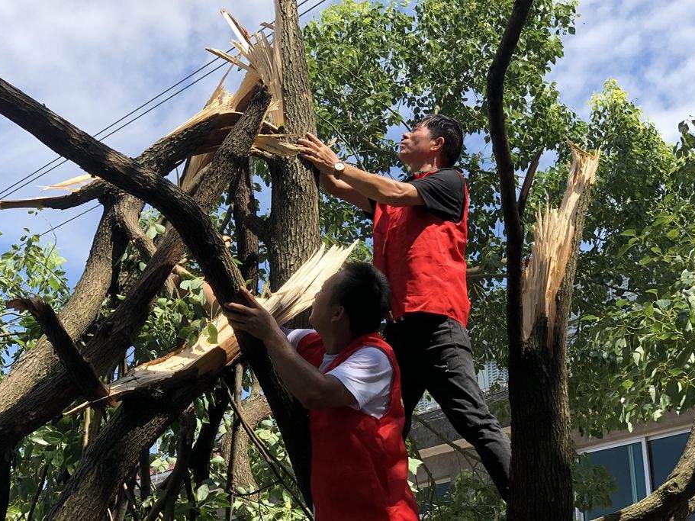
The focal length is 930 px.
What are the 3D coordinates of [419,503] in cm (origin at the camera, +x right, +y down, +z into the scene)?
(58, 196, 752)

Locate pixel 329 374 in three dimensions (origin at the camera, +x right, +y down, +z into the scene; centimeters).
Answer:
(-5, 34, 275)

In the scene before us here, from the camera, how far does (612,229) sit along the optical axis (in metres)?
10.8

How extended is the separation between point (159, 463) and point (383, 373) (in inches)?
134

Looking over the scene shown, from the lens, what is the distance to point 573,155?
3.64 metres

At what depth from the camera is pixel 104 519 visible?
3.87m

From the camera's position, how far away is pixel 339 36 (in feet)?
38.2

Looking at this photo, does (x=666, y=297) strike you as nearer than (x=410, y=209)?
No

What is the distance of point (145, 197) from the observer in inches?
111

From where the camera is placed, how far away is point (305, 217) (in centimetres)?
465

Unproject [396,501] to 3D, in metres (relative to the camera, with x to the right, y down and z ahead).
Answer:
(0.14, 0.71, 2.75)

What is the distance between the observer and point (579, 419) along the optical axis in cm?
934

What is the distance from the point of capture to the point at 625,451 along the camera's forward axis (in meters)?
12.8

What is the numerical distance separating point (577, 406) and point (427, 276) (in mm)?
6194

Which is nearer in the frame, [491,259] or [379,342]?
[379,342]

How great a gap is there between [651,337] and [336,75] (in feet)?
21.4

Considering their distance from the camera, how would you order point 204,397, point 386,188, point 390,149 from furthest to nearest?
point 390,149 → point 204,397 → point 386,188

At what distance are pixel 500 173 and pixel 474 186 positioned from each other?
27.0ft

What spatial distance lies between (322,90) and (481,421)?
833 centimetres

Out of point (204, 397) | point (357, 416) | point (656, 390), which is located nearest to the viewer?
point (357, 416)

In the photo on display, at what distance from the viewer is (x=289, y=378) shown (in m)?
2.71

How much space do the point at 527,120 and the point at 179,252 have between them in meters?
7.68
